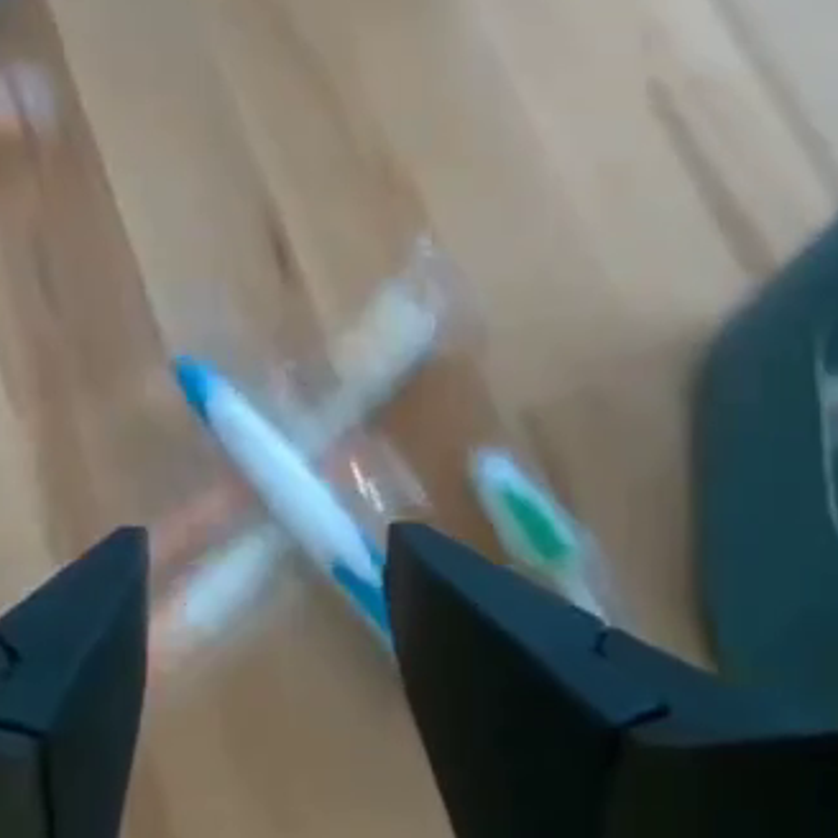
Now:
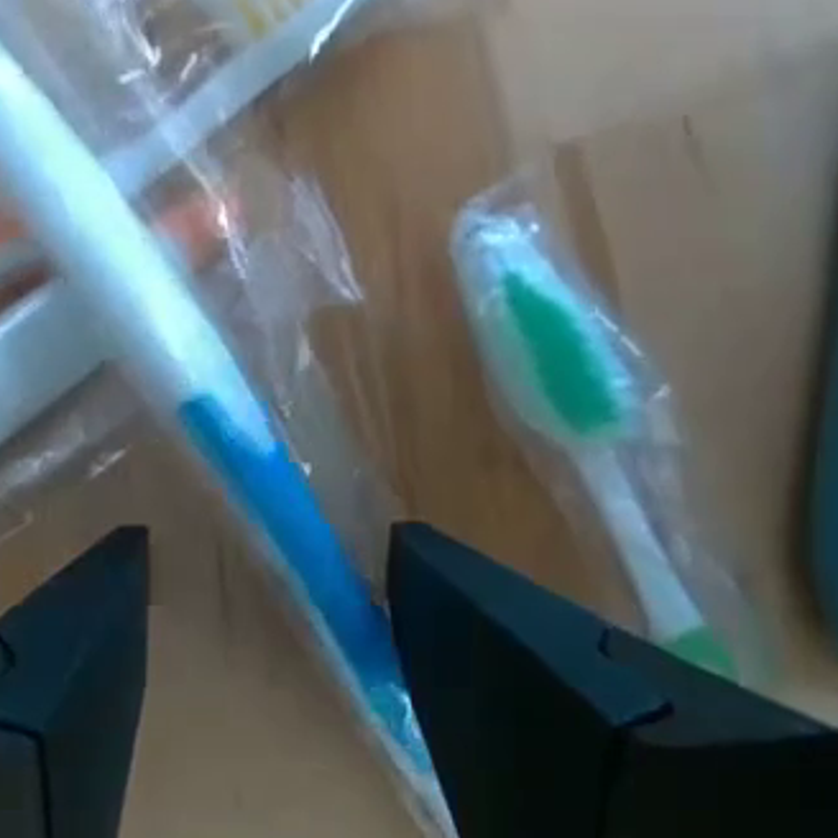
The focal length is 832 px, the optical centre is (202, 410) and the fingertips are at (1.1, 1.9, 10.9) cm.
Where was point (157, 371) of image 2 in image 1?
[322, 550]
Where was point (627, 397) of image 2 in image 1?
[574, 539]
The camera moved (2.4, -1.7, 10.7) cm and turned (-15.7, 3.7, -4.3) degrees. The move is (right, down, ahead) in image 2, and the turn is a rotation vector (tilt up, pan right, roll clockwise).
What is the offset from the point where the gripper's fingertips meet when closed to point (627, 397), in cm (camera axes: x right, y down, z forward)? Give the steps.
Same point in image 1: (574, 539)
Lens distortion: small
Without the rotation = (574, 539) rotated by (15.7, -3.7, 4.3) degrees = (506, 334)
Disparity in x = 506 - 627 = -121 px
Pixels from centre = 506 - 202 = 304 px
Depth = (focal length * move right - pixels from centre * move ahead) / disparity = (832 * 2.4 - 304 * 10.7) / (-121) = (1996.8 - 3252.8) / (-121) = -1256 / (-121) = 10.4 cm
Right of the camera = (x - centre x) * depth / focal length = (627 - 202) * 10.4 / 832 = 5.3 cm
Down from the camera = (y - centre y) * depth / focal length = (397 - 410) * 10.4 / 832 = -0.2 cm
From the fingertips = (right, down, depth) - fingertips = (5.3, -0.2, 10.4) - (1.1, 1.9, 10.9) = (4.2, -2.1, -0.5) cm
Between the fingers? no
